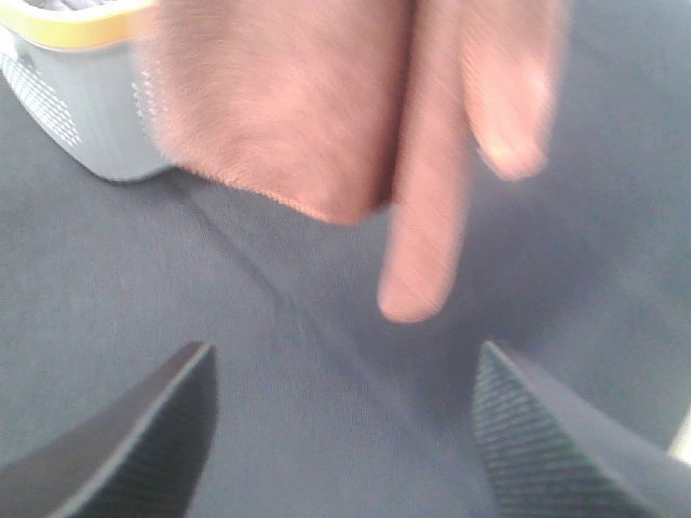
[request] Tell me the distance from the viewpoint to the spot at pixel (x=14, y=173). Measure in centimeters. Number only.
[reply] 48.6
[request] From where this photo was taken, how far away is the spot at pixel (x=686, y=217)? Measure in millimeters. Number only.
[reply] 580
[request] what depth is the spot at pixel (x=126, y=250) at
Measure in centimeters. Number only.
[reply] 45.4
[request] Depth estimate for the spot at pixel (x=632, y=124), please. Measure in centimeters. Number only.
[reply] 65.4
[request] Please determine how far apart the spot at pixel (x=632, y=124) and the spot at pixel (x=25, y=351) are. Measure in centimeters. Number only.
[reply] 66.7
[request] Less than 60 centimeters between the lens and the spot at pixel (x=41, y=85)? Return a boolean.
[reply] True
